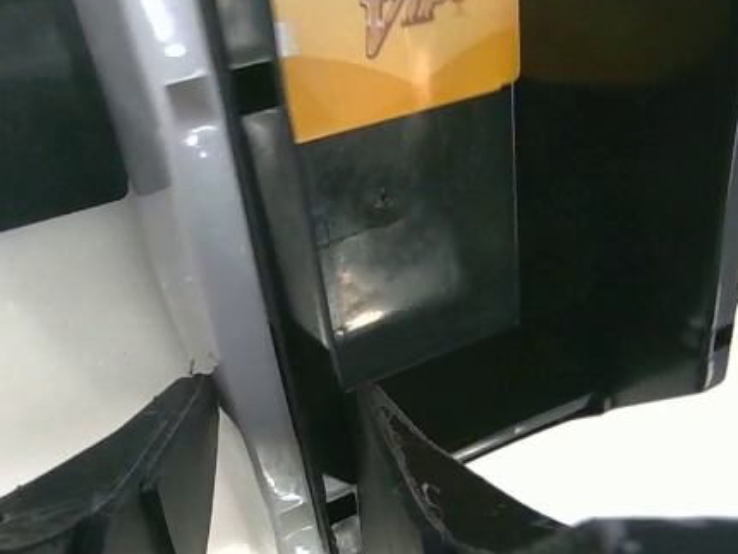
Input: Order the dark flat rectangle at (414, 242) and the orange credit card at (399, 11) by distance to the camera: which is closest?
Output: the orange credit card
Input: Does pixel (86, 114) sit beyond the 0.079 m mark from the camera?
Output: yes
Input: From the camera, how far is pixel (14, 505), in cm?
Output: ~7.3 cm
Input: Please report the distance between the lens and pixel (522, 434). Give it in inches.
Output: ~8.0 in
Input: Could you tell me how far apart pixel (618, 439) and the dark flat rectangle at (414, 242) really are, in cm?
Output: ~16.1 cm
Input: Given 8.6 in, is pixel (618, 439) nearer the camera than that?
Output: no
